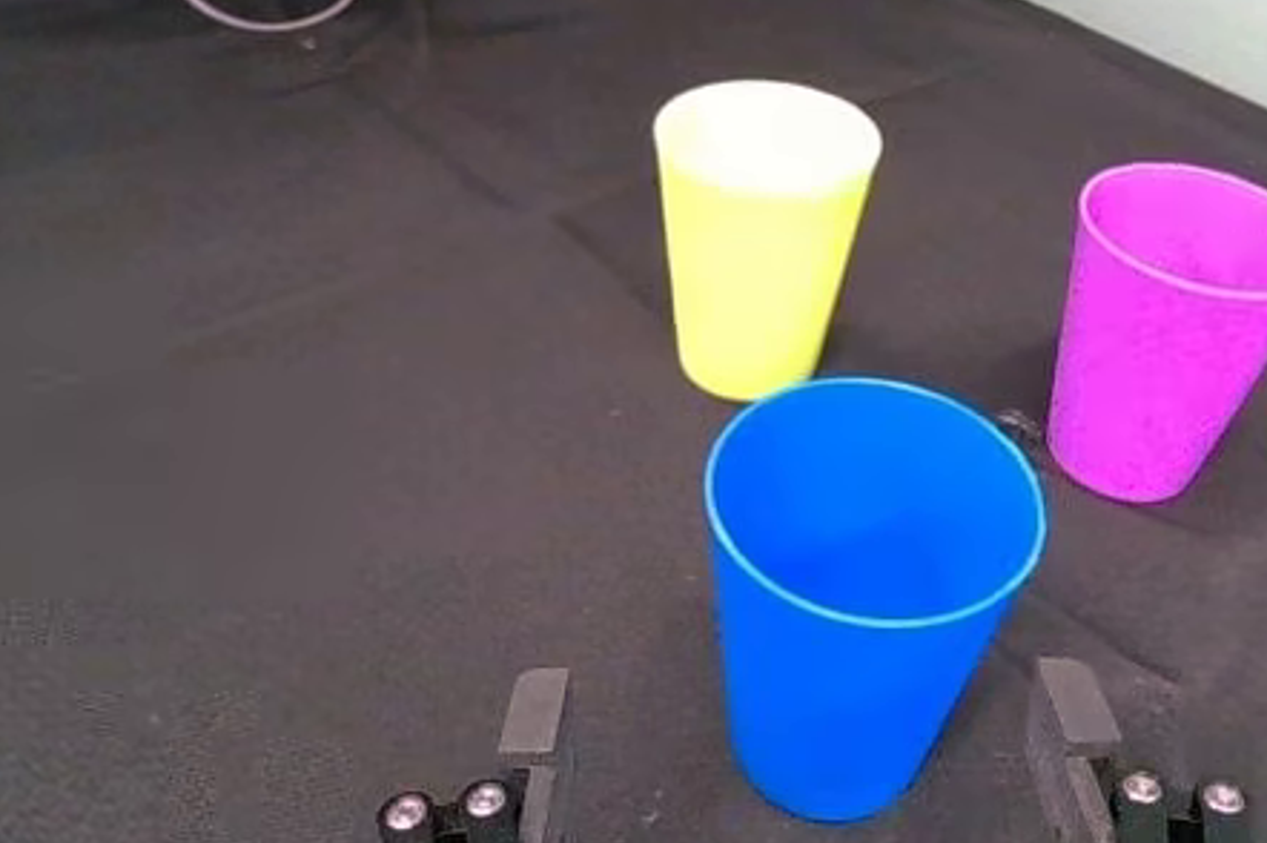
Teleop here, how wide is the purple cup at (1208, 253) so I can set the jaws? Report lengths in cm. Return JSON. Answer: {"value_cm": 5.6}
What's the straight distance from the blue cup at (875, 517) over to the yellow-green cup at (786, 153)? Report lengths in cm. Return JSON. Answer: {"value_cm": 13.6}
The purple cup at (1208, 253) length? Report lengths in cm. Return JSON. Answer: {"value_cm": 9.4}
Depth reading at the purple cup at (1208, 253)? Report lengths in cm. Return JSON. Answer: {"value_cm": 32.9}
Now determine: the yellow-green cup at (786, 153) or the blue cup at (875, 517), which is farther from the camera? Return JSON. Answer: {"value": "yellow-green cup"}
